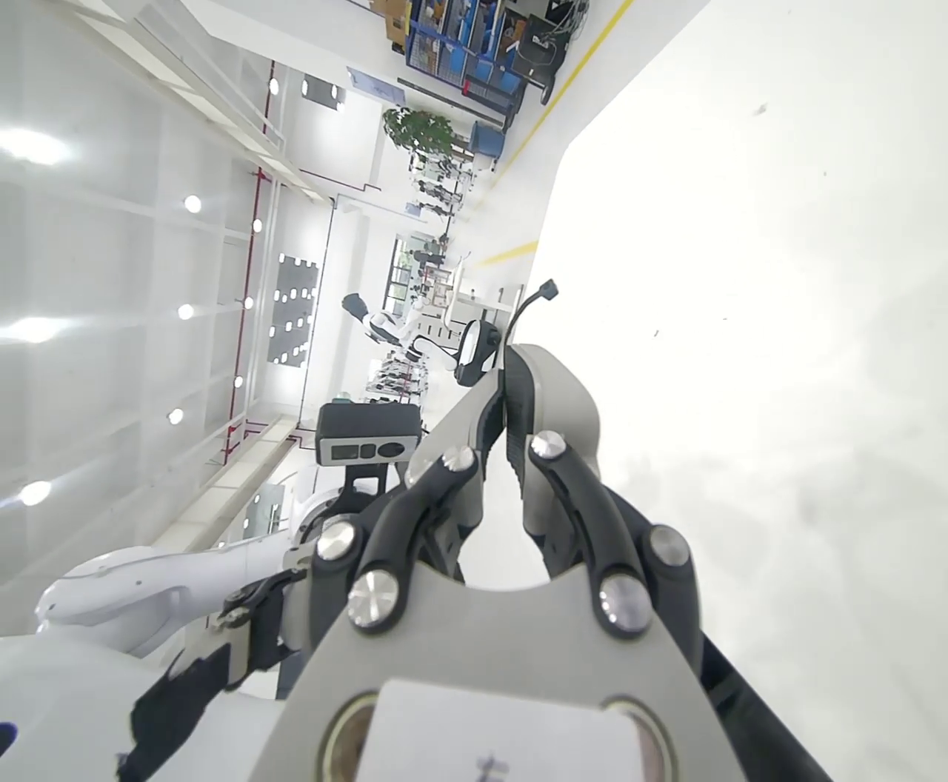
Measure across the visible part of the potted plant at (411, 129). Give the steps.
Physical span ≈ 109.8 cm
Endpoints: (383, 124), (460, 139)
Span in pixels = √((460 − 383)² + (139 − 124)²) = 78 px
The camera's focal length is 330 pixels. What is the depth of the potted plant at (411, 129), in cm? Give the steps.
Distance = focal length × physical span ÷ span in pixels = 330 × 109.8 ÷ 78 = 464.5 cm
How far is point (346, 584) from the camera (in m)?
0.064
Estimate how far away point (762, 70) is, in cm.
28.7
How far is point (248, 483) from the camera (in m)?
5.811
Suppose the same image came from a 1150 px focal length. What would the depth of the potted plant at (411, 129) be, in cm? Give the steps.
Distance = focal length × physical span ÷ span in pixels = 1150 × 109.8 ÷ 78 = 1618.8 cm
